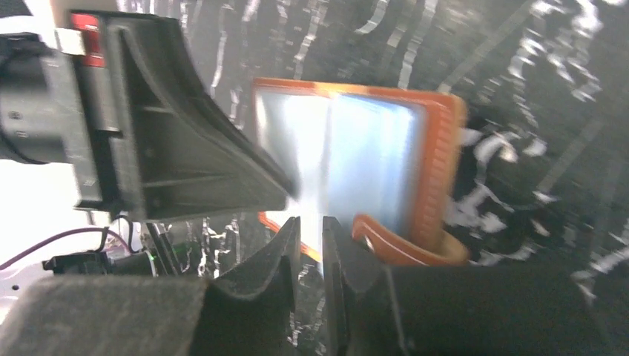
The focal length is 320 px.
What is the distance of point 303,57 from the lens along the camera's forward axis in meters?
0.187

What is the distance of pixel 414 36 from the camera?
0.132m

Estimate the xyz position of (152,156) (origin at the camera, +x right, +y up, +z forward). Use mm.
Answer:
(-81, 12, 160)

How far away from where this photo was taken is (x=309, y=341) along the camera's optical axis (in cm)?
21.9

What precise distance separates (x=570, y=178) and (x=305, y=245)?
0.137 metres

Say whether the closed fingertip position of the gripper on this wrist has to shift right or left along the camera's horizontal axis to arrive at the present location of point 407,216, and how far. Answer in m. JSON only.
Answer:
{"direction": "right", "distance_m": 0.046}

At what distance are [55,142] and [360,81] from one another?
0.149 metres

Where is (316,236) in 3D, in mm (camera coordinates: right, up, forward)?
(1, -32, 186)

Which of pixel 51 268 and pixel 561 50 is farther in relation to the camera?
pixel 51 268

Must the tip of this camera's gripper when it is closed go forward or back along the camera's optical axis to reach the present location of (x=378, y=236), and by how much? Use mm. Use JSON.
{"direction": "back", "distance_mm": 20}

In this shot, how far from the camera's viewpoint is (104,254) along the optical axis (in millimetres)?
467

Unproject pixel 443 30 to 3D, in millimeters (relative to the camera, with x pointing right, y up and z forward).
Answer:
(49, 58, 123)

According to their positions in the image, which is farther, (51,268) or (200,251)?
(51,268)

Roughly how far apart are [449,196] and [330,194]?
0.198ft

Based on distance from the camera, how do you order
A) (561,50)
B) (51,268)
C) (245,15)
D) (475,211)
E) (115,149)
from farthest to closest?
(51,268)
(245,15)
(115,149)
(475,211)
(561,50)

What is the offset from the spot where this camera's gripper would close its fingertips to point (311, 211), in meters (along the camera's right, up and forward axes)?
(0.006, 0.000, 0.035)

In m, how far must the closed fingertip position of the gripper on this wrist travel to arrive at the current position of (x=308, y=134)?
0.050

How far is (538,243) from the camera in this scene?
0.107m

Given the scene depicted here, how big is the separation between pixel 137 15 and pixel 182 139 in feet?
0.189

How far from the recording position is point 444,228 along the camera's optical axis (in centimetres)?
13.2

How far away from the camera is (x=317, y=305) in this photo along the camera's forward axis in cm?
20.7

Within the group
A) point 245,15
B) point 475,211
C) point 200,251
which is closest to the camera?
point 475,211

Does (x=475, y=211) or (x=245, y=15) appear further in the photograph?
(x=245, y=15)

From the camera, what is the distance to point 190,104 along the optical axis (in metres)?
0.161

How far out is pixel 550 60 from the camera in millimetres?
99

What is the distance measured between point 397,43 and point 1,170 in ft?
2.503

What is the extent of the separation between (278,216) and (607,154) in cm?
16.8
